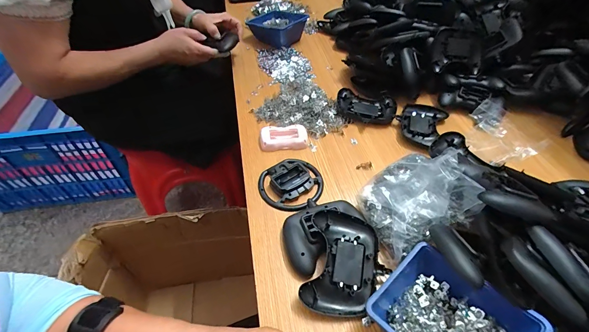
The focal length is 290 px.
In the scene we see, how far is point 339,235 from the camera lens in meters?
0.385

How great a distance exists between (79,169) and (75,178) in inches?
2.62

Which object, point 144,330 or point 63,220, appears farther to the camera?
point 63,220

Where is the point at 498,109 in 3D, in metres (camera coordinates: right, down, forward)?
(0.406, -0.112, 0.573)

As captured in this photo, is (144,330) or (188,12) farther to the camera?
(188,12)

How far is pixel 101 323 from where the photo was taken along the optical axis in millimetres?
269

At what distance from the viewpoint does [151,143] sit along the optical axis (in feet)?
2.487

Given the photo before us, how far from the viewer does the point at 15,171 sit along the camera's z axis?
43.55 inches

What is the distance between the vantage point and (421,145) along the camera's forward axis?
21.41 inches

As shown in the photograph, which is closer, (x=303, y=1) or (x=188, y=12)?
(x=188, y=12)

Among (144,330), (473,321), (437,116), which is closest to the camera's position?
(144,330)

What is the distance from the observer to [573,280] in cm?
29.5

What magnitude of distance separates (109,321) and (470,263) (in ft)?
1.239

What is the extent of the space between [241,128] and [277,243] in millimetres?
248

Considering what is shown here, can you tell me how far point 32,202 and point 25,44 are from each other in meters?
1.120

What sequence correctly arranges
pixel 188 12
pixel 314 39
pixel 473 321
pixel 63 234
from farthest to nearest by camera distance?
pixel 63 234
pixel 314 39
pixel 188 12
pixel 473 321

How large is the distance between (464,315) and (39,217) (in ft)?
5.255

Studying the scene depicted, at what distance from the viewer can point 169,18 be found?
0.666 meters

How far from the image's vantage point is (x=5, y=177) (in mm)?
1117

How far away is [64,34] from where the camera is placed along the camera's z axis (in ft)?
1.550

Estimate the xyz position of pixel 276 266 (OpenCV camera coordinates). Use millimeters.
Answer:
(-23, 133, 381)

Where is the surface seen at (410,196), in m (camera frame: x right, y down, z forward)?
(0.161, 0.042, 0.401)

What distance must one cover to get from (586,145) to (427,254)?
42.2 cm
